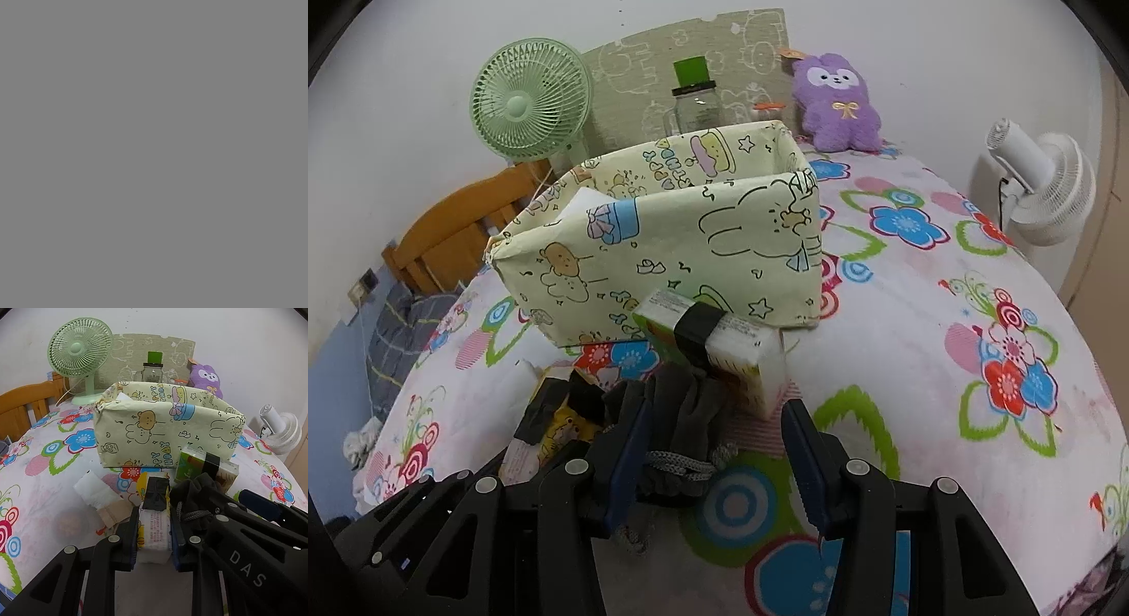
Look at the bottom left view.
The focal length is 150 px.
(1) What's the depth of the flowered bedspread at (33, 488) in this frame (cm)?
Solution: Depth: 15.9 cm.
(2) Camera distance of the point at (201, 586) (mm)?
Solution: Around 39 mm.
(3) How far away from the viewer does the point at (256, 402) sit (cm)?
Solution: That's 65.0 cm.
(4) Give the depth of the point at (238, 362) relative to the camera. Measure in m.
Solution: The depth is 0.512 m.
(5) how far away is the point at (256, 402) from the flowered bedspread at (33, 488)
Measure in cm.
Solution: My estimate is 100.3 cm.
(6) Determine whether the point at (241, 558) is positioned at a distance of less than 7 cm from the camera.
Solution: Yes
